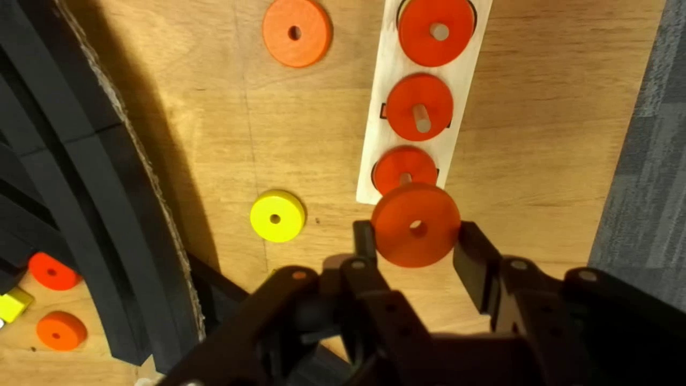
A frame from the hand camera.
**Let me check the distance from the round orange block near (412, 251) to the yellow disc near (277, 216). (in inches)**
5.3 in

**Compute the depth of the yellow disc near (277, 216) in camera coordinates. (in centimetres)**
27.7 cm

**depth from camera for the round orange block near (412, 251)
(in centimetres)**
16.6 cm

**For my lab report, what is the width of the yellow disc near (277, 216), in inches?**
1.5 in

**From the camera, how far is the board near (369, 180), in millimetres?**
260 mm

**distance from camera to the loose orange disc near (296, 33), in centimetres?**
22.5 cm

